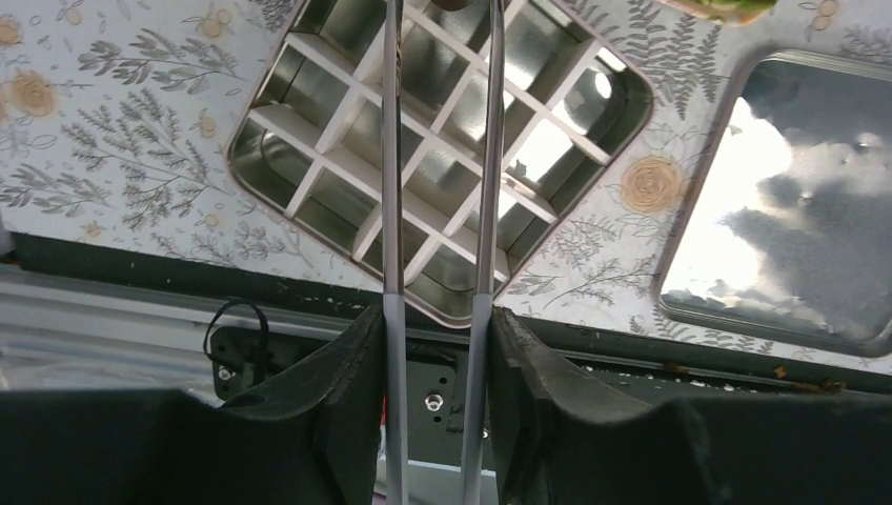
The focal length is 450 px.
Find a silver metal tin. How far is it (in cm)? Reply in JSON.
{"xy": [778, 274], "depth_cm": 32.2}
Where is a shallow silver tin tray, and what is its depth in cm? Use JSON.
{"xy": [332, 162], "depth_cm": 25.9}
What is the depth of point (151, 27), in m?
0.285
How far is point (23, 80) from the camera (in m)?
0.302
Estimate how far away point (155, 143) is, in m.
0.313
